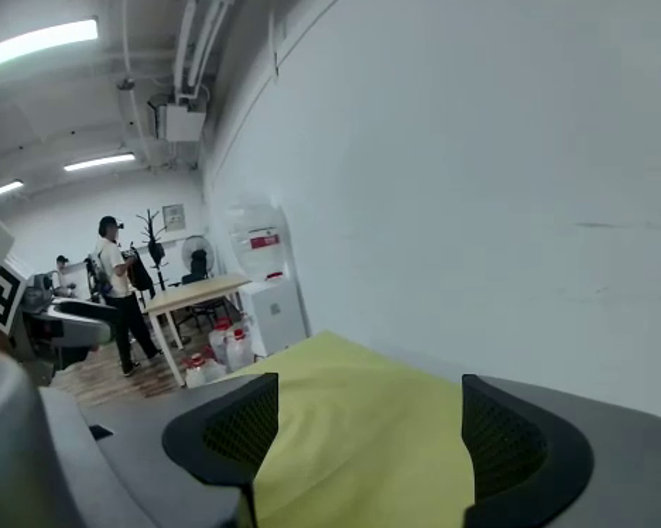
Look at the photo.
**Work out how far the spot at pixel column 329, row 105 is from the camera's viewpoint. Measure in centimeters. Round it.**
76

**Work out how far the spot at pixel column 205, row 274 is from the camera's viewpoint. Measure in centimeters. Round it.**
326

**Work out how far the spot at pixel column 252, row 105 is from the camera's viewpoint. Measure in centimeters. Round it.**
142

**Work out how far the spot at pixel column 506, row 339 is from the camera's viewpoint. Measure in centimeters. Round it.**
40

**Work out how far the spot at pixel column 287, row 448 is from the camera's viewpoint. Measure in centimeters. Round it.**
29

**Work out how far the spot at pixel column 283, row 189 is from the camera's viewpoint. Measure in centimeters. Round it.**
119

